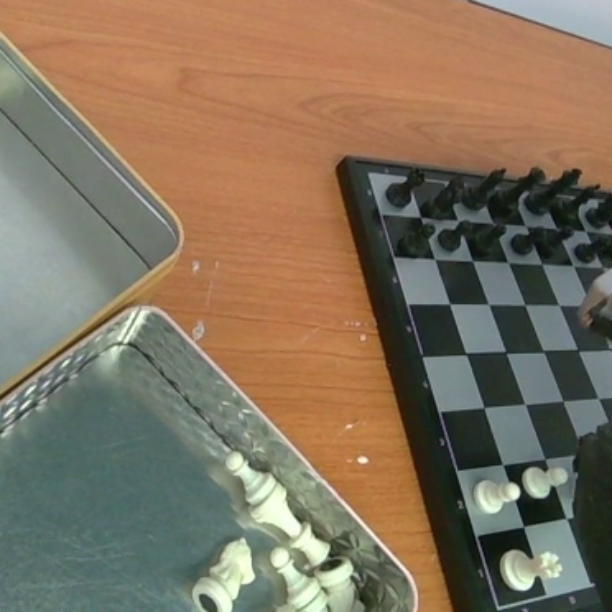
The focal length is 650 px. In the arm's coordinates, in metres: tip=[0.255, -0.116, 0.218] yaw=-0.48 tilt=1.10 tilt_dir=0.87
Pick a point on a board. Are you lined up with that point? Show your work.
Board: pixel (500, 377)
Going straight down, the gripper lands at: (64, 599)
Error right in the image ≈ 0.229 m
Error up in the image ≈ 0.126 m
Image right, in the arm's axes = (cos(yaw), sin(yaw)) = (cos(-0.48), sin(-0.48)) = (0.887, -0.462)
Image up, in the arm's axes = (-sin(yaw), cos(yaw)) = (0.462, 0.887)
Move = error right * image right + error up * image up = 0.229 * (0.887, -0.462) + 0.126 * (0.462, 0.887) = (0.261, 0.006) m
Target = tip + move = (0.255, -0.116) + (0.261, 0.006) = (0.516, -0.110) m
Distance to move = sqrt(0.261^2 + 0.006^2) = 0.261 m
Lined up (within 0.02 m)? 0.261 >= 0.02, so no
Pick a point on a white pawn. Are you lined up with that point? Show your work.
White pawn: pixel (520, 570)
Going straight down, the gripper lands at: (64, 599)
Error right in the image ≈ 0.211 m
Error up in the image ≈ 0.021 m
Image right, in the arm's axes = (cos(yaw), sin(yaw)) = (cos(-0.48), sin(-0.48)) = (0.887, -0.462)
Image up, in the arm's axes = (-sin(yaw), cos(yaw)) = (0.462, 0.887)
Move = error right * image right + error up * image up = 0.211 * (0.887, -0.462) + 0.021 * (0.462, 0.887) = (0.197, -0.079) m
Target = tip + move = (0.255, -0.116) + (0.197, -0.079) = (0.452, -0.195) m
Distance to move = sqrt(0.197^2 + (-0.079)^2) = 0.212 m
Lined up (within 0.02 m)? 0.212 >= 0.02, so no
